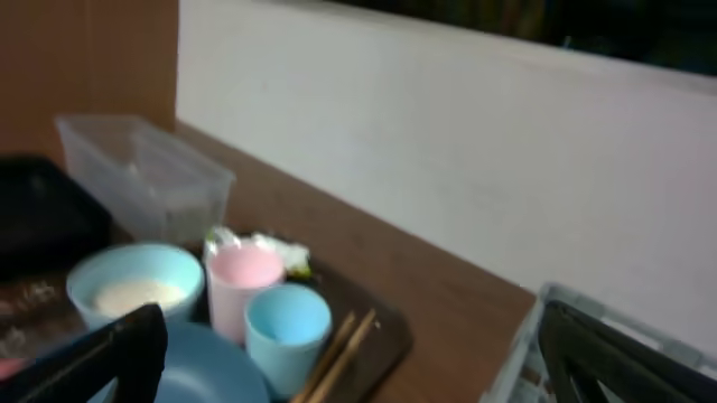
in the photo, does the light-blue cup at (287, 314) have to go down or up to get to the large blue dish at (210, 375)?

down

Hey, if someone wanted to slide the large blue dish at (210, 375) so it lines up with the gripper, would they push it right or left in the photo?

right

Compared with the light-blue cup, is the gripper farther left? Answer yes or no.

no

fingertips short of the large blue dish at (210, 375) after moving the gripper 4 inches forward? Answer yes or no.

yes

